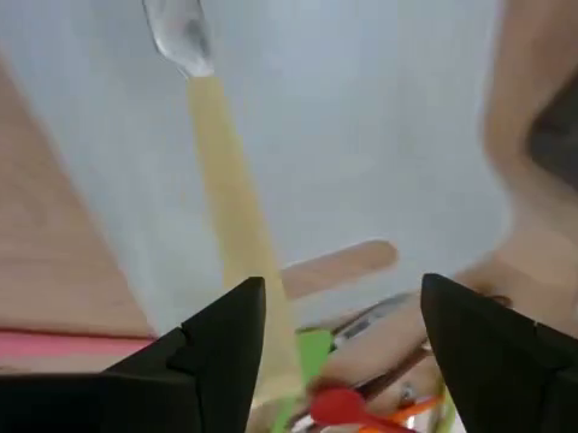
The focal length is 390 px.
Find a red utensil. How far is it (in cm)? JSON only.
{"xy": [337, 408], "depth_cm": 33.6}
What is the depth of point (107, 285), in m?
0.206
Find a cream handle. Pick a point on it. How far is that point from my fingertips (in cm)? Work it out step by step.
Where the fingertips would meet: pixel (340, 288), depth ≈ 11.0 cm
Cream handle: pixel (248, 259), depth ≈ 22.3 cm
Forward = object depth − fingertip depth = 22.3 − 11.0 = 11.3 cm
Right of the fingertips ≈ -4.2 cm
Down from the fingertips ≈ 0.3 cm
Total distance = √(forward² + right² + down²) = √(11.3² + (-4.2)² + 0.3²) = 12.1 cm
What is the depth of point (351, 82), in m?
0.182
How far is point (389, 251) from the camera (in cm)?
26.2
